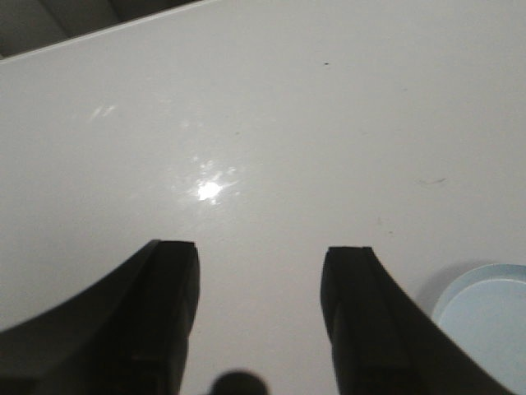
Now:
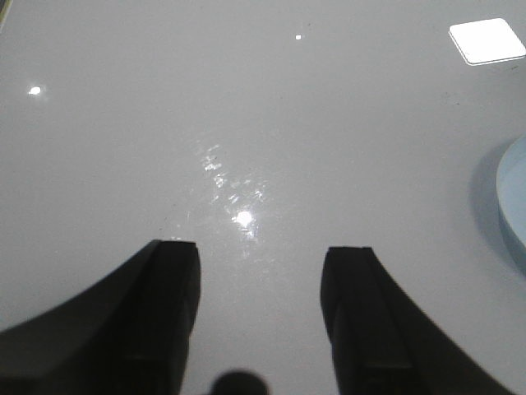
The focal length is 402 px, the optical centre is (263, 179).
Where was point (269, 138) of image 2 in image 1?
[220, 292]
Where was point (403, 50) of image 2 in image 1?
[344, 165]
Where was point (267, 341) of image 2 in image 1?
out of view
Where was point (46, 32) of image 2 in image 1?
out of view
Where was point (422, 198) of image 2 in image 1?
hidden
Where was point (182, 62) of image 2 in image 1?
[120, 192]
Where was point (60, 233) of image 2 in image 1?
out of view
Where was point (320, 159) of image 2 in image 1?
[272, 316]
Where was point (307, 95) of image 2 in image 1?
[253, 230]
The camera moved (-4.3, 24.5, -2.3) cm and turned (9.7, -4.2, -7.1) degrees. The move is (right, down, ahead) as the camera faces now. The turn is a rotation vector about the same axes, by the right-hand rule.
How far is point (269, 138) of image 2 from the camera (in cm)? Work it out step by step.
In image 1: (220, 292)
Lens distortion: small
Corrected for the turn = (220, 292) rotated by (-9.7, 4.2, 7.1) degrees = (229, 364)
Shift in y = 364 − 138 = 226 px
Pixels from centre = 364 − 179 = 185 px
Depth = (focal length × move down − pixels from centre × move ahead) / shift = (402 × 24.5 − 185 × (-2.3)) / 226 = (9849 − (-425.5)) / 226 = 10274.5 / 226 = 45.5 cm
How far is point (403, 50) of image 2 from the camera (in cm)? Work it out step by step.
In image 1: (344, 165)
Lens distortion: small
Corrected for the turn = (344, 165) rotated by (-9.7, 4.2, 7.1) degrees = (373, 246)
Shift in y = 246 − 50 = 196 px
Pixels from centre = 246 − 179 = 67 px
Depth = (focal length × move down − pixels from centre × move ahead) / shift = (402 × 24.5 − 67 × (-2.3)) / 196 = (9849 − (-154.1)) / 196 = 10003.1 / 196 = 51.0 cm
